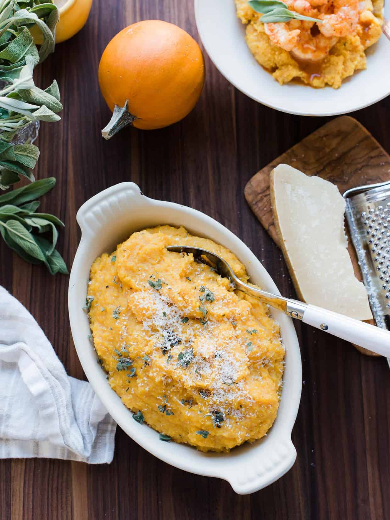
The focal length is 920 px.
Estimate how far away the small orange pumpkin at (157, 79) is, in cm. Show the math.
Endpoints: (150, 20), (150, 129)
True size ≈ 9.3 cm
Size in pixels = 129 − 20 = 109 px
Distance = focal length × true size / size in pixels = 920 × 9.3 / 109 = 78.5 cm
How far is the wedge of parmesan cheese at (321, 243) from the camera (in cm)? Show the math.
Endpoints: (278, 165), (371, 322)
True size ≈ 15.9 cm
Size in pixels = √((371 − 278)² + (322 − 165)²) = 182 px
Distance = focal length × true size / size in pixels = 920 × 15.9 / 182 = 80.4 cm
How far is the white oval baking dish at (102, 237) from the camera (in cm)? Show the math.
Endpoints: (107, 188), (258, 491)
True size ≈ 28.1 cm
Size in pixels = √((258 − 107)² + (491 − 188)²) = 339 px
Distance = focal length × true size / size in pixels = 920 × 28.1 / 339 = 76.3 cm
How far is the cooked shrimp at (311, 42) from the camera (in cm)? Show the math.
Endpoints: (319, 24), (295, 58)
True size ≈ 3.5 cm
Size in pixels = √((319 − 295)² + (58 − 24)²) = 42 px
Distance = focal length × true size / size in pixels = 920 × 3.5 / 42 = 76.7 cm
